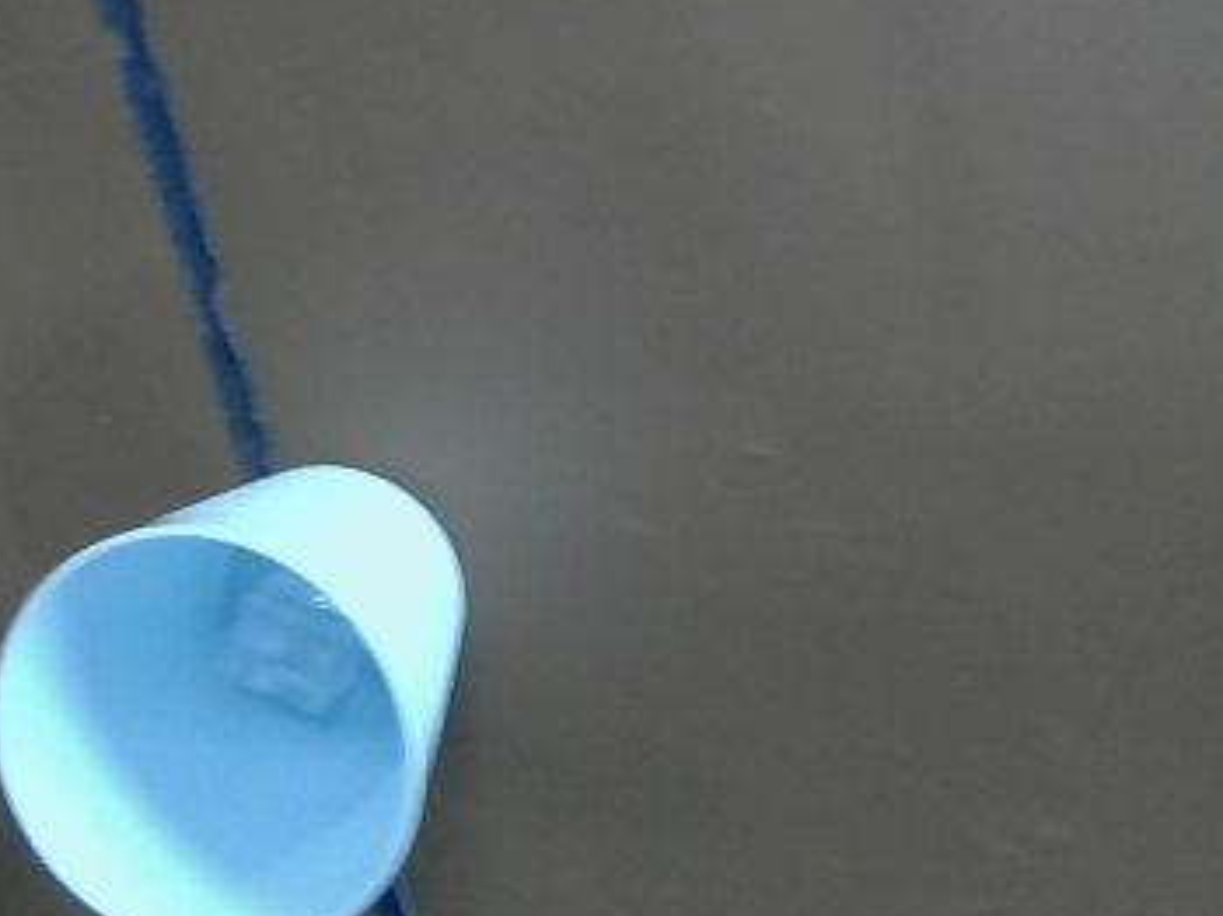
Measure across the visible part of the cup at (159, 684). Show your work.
Real size ≈ 7.8 cm
Edges: (4, 647), (435, 751)
Size in the image = √((435 − 4)² + (751 − 647)²) = 443 px
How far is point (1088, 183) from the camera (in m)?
0.312
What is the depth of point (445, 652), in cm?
31.6
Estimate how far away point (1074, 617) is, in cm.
32.3
